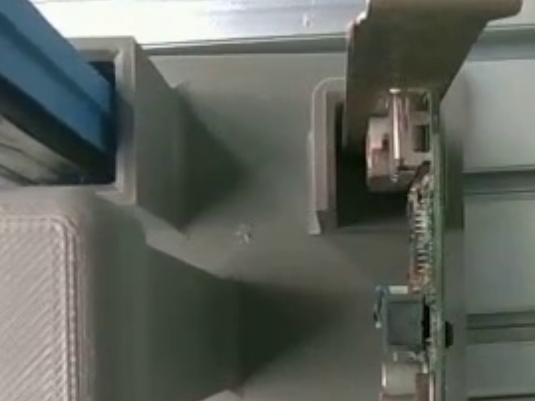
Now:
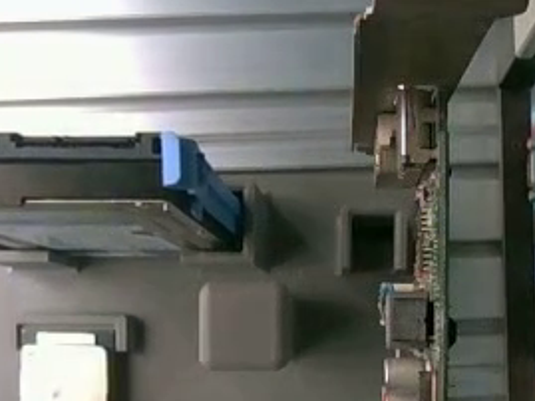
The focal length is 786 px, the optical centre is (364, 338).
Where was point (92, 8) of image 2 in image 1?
out of view
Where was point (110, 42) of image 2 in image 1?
out of view
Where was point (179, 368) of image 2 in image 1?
out of view
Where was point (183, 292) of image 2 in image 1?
hidden
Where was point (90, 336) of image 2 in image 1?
out of view
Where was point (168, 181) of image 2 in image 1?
out of view
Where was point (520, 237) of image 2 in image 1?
out of view
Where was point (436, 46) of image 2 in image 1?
on the gripper
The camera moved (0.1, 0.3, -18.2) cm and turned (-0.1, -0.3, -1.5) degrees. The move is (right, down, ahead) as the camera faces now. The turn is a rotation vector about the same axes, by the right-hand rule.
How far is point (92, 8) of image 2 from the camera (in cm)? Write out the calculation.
Match in image 1: out of view, so can't triangulate
Depth by eye ≈ 40.1 cm
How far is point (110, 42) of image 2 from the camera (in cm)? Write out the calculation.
Match in image 1: out of view, so can't triangulate
Depth by eye ≈ 40.1 cm
